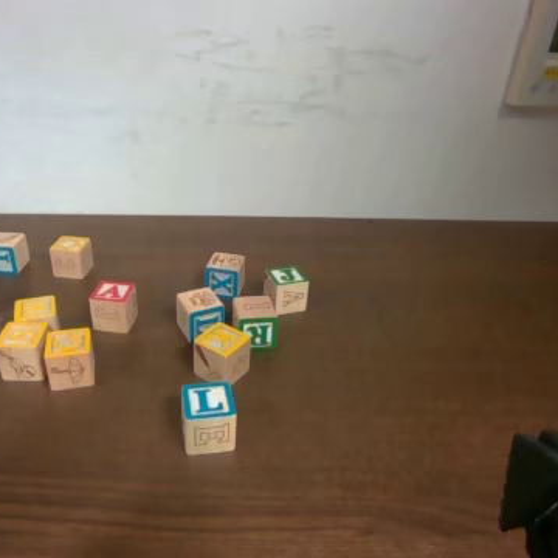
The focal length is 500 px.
Any idea how wide the block at column 210, row 400 is in cm? No need to be exact. Answer: Maybe 3 cm.
How far away does the block at column 210, row 400 sit from the point where this was shot in cm? No need to be exact. Answer: 30 cm or so.
